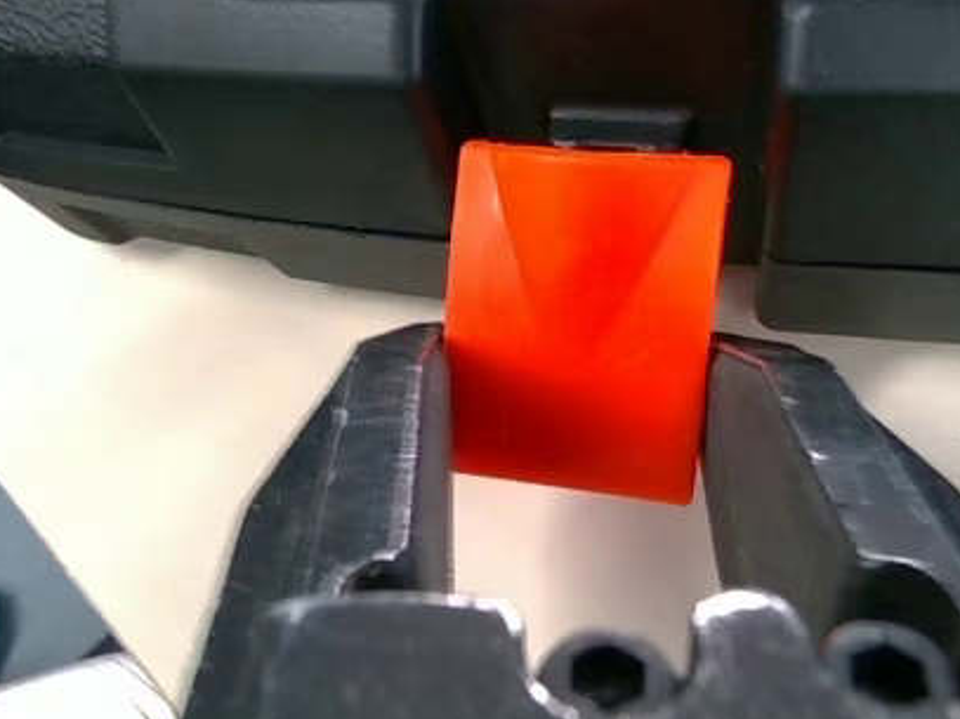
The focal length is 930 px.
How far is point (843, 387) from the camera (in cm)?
9.0
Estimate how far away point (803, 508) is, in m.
0.073
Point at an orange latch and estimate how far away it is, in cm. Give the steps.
Location: (590, 321)
Endpoints: (561, 487), (597, 150)
Size in the image = √((597 − 561)² + (487 − 150)²) = 339 px
Physical size ≈ 3.8 cm
Distance from the camera = focal length × physical size / size in the image = 930 × 3.8 / 339 = 10.4 cm
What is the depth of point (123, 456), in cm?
14.9
